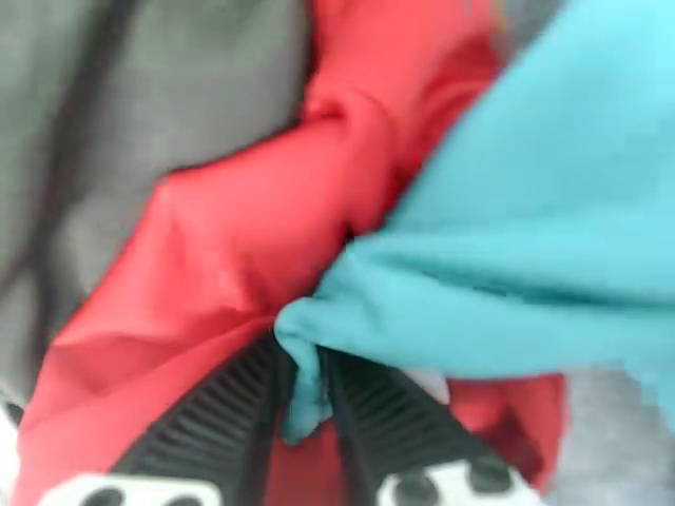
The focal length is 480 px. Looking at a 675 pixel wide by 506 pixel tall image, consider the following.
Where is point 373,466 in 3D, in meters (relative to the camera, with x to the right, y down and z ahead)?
(0.006, 0.036, 0.080)

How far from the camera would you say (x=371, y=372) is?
10.9cm

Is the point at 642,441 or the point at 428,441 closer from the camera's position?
the point at 428,441

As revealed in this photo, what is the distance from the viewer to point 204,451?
8.3cm

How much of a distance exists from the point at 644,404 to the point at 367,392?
8.9 cm

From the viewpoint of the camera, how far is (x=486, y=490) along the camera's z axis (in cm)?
7.2

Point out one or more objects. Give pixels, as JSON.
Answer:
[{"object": "teal shirt", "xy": [507, 253]}, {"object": "red shirt", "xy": [231, 241]}]

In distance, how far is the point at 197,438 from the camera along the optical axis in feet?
0.282

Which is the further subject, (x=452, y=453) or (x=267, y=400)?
(x=267, y=400)

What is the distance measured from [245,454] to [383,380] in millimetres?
35

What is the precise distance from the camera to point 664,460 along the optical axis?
0.458ft

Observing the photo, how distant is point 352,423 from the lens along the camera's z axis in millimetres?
92

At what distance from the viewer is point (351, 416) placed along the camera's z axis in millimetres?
94

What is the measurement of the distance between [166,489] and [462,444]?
49 millimetres

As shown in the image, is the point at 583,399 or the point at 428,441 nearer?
the point at 428,441

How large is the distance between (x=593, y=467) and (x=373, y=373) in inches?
3.33

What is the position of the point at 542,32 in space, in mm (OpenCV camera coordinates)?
(50, -54, 116)

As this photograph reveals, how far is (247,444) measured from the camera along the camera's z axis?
86mm
